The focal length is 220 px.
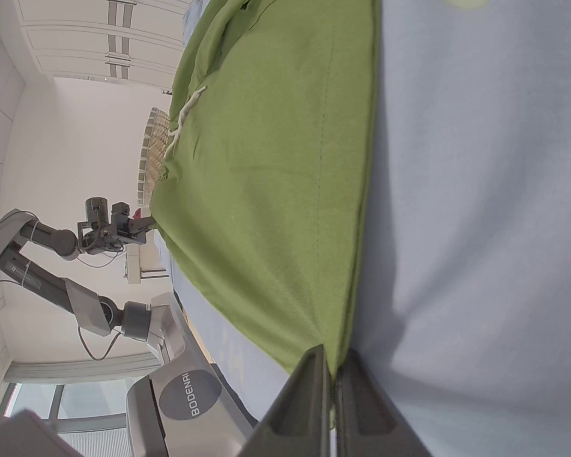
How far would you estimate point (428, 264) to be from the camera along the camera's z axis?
53mm

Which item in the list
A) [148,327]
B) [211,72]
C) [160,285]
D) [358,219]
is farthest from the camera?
[160,285]

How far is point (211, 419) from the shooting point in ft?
0.576

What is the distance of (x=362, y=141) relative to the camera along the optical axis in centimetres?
7.0

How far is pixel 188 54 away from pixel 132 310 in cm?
52.1

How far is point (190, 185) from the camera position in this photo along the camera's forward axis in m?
0.260

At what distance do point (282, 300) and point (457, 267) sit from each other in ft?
0.253

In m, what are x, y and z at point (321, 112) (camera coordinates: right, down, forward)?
(0.014, -0.048, 0.085)

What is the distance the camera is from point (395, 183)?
0.061 m

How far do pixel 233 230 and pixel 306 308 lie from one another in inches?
3.13

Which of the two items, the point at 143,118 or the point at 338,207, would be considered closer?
the point at 338,207

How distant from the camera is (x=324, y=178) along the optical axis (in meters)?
0.084

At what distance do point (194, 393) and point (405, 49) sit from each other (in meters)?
0.328

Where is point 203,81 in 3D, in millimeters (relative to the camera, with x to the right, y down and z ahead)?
(-115, -192, 261)

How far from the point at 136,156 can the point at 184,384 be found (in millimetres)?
3017

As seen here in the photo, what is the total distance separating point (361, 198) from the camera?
0.070 meters

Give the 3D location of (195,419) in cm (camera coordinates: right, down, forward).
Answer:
(-10.1, 18.9, 17.7)

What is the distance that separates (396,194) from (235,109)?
148 mm

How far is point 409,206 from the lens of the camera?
0.058 m

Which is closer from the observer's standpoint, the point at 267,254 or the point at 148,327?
the point at 267,254

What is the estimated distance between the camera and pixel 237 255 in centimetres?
14.5

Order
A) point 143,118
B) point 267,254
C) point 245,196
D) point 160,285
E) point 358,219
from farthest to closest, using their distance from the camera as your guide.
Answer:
1. point 160,285
2. point 143,118
3. point 245,196
4. point 267,254
5. point 358,219

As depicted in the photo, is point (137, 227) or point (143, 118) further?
point (143, 118)
